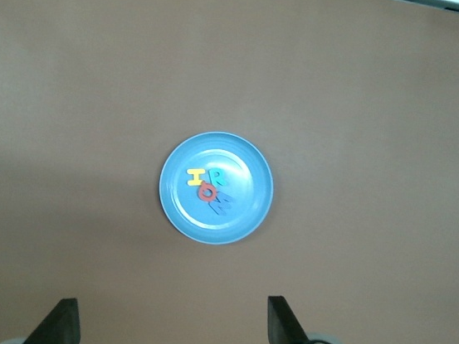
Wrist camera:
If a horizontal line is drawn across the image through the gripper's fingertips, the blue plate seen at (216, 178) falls above it.
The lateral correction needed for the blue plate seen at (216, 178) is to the right.
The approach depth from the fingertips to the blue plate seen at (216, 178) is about 16.3 in.
